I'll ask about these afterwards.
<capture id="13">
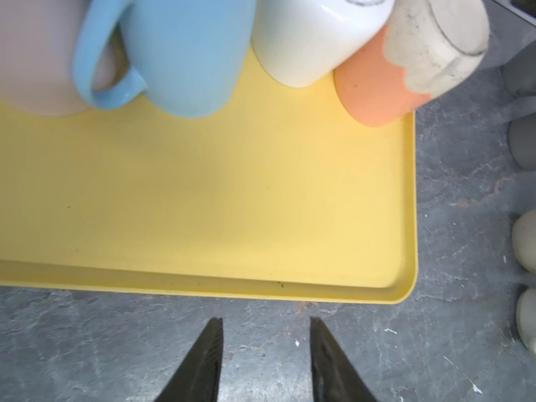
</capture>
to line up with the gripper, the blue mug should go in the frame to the right.
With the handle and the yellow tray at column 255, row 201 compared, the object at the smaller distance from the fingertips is the yellow tray.
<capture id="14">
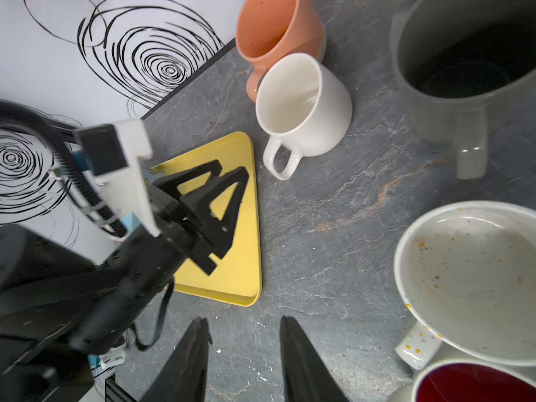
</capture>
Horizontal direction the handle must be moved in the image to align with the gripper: left.
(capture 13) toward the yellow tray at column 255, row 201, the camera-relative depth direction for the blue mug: farther
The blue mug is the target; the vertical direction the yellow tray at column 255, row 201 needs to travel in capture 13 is up.
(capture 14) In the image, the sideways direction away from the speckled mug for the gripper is left.
